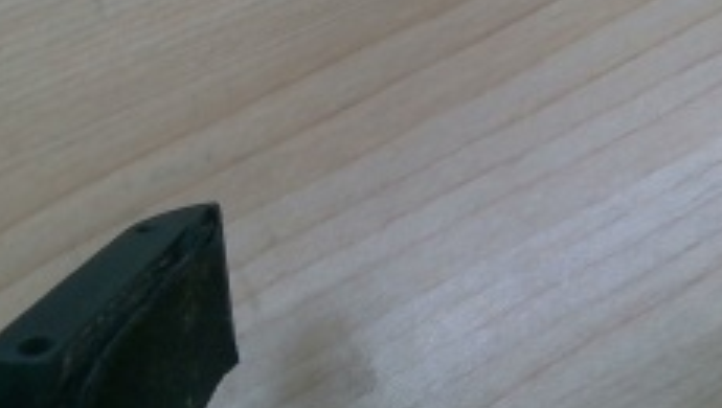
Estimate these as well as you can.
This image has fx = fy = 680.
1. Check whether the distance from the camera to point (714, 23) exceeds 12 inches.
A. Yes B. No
B. No
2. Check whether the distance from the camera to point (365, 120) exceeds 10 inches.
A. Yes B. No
B. No
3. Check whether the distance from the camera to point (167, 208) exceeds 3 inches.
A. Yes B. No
A. Yes
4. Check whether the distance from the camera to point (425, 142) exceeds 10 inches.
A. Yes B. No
B. No
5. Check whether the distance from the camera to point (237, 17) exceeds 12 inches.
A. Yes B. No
B. No
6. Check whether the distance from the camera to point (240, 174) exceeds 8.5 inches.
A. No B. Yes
A. No
